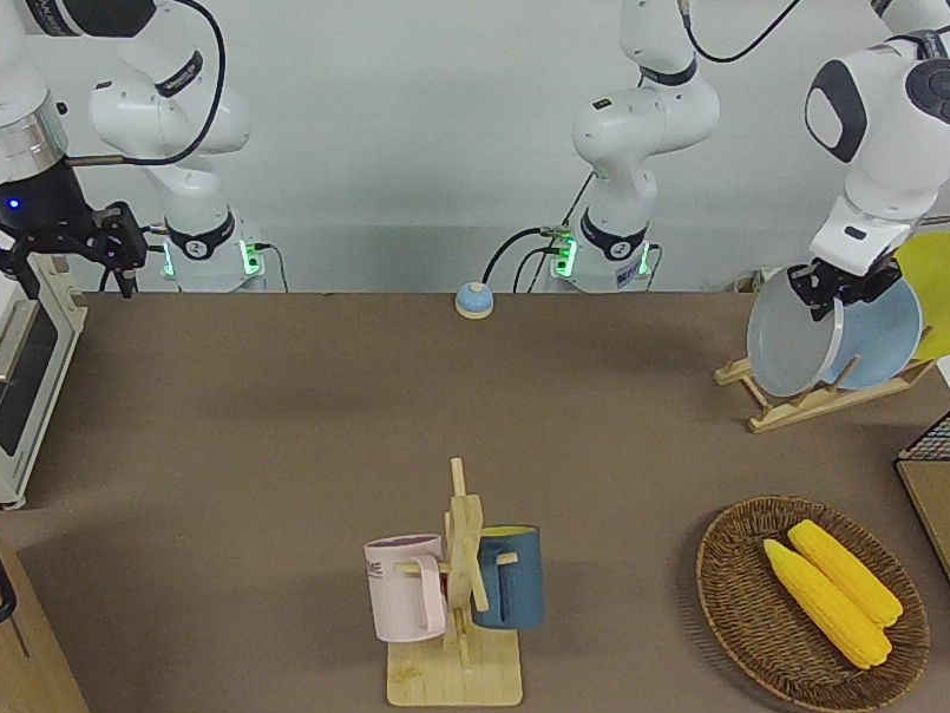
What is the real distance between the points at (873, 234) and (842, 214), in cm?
3.9
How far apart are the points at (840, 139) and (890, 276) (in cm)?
23.1
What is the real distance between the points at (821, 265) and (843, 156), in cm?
14.8
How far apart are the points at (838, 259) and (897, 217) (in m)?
0.064
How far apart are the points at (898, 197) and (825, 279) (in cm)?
16.3
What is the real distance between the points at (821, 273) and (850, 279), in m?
0.042
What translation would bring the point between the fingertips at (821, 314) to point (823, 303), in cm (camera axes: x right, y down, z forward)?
-2.2, -0.7, -4.2
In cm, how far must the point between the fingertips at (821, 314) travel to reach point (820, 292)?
5.4
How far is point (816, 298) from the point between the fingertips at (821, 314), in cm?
5.6
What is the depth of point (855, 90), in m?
0.715
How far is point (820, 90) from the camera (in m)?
0.745
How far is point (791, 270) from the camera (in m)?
0.896
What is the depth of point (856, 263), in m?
0.761
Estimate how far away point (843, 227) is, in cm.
77.1
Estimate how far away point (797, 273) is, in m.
0.892
